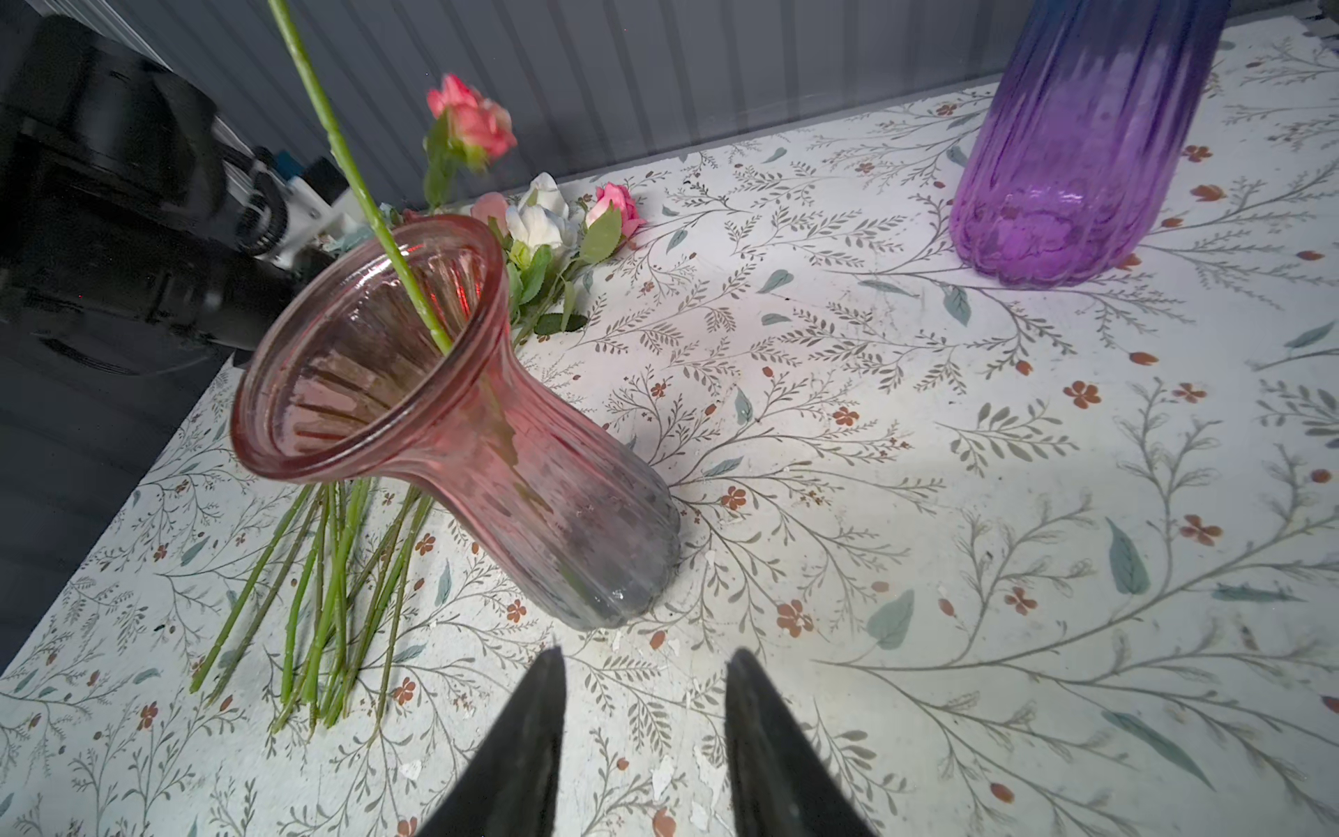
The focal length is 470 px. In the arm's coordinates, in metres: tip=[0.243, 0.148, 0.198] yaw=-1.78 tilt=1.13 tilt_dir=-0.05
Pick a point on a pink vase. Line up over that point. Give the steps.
Pink vase: pixel (356, 402)
Where the gripper would land: (759, 738)
Offset right in the image ≈ -0.114 m
Offset up in the image ≈ 0.092 m
Image right, in the arm's axes = (cos(yaw), sin(yaw)) = (cos(-1.78), sin(-1.78)) = (-0.208, -0.978)
Image up, in the arm's axes = (-sin(yaw), cos(yaw)) = (0.978, -0.208)
Move = offset right * image right + offset up * image up = -0.114 * (-0.208, -0.978) + 0.092 * (0.978, -0.208) = (0.114, 0.092) m
Goal = tip + move = (0.243, 0.148) + (0.114, 0.092) = (0.357, 0.240) m
Length of the move = sqrt(0.114^2 + 0.092^2) = 0.146 m
Lined up before moving (within 0.02 m)? 0.146 >= 0.02, so no
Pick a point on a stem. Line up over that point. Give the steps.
Stem: pixel (197, 681)
Where the gripper would land: (759, 738)
Offset right in the image ≈ -0.408 m
Offset up in the image ≈ 0.042 m
Image right, in the arm's axes = (cos(yaw), sin(yaw)) = (cos(-1.78), sin(-1.78)) = (-0.208, -0.978)
Image up, in the arm's axes = (-sin(yaw), cos(yaw)) = (0.978, -0.208)
Move = offset right * image right + offset up * image up = -0.408 * (-0.208, -0.978) + 0.042 * (0.978, -0.208) = (0.126, 0.390) m
Goal = tip + move = (0.243, 0.148) + (0.126, 0.390) = (0.369, 0.538) m
Length of the move = sqrt(0.126^2 + 0.390^2) = 0.410 m
Lined up before moving (within 0.02 m)? 0.410 >= 0.02, so no
